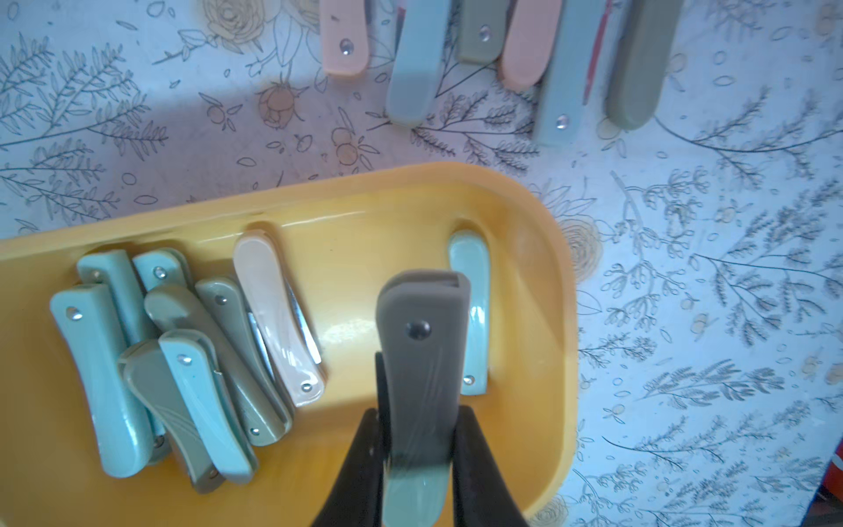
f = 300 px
Q: I need to know whether the grey-green folded fruit knife at (422, 365) is less than 70 mm from the hand's fingertips.
A: No
B: Yes
A: B
